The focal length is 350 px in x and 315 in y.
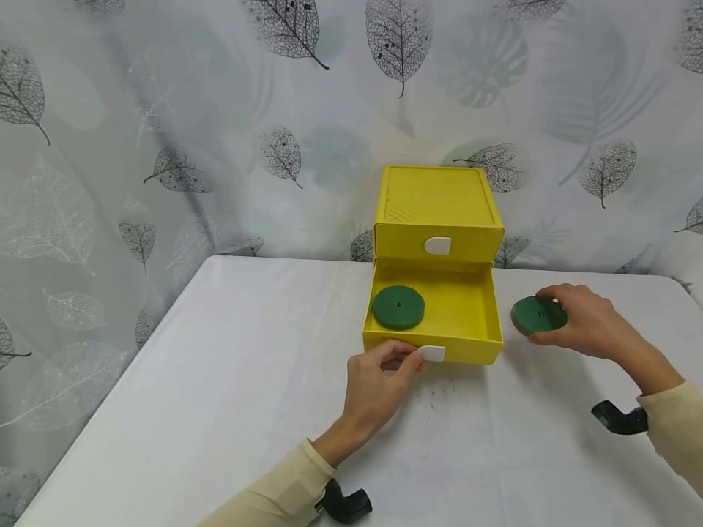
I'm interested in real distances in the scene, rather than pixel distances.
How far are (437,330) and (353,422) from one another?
0.640 feet

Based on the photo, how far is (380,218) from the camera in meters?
0.506

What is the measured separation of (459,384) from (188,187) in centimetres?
62.0

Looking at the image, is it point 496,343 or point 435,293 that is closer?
point 496,343

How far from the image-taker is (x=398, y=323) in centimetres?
52.2

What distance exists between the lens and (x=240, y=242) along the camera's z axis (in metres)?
0.778

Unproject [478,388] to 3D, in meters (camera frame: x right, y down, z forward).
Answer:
(0.196, 0.215, 0.516)

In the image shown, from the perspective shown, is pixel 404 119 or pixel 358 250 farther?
pixel 358 250

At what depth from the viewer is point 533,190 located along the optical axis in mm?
634

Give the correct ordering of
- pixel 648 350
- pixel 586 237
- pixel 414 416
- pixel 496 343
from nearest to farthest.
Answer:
1. pixel 648 350
2. pixel 496 343
3. pixel 414 416
4. pixel 586 237

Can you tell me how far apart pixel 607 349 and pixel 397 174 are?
42.8 centimetres

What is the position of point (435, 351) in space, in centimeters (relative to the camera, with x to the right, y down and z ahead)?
(11.1, 12.8, 44.4)

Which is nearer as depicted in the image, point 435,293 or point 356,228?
point 435,293

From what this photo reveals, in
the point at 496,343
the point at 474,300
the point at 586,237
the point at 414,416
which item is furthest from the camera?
the point at 586,237

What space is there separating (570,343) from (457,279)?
21.4 centimetres

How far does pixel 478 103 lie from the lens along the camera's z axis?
53.9 centimetres

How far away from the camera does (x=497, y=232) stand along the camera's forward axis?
477 mm

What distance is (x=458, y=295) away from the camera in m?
0.560

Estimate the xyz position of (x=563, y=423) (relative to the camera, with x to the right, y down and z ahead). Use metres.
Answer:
(0.300, 0.253, 0.462)

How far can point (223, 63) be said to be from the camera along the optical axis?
546 millimetres

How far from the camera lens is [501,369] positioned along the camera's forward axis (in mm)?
538

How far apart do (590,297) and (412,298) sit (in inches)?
9.58

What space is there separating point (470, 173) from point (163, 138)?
1.741 feet
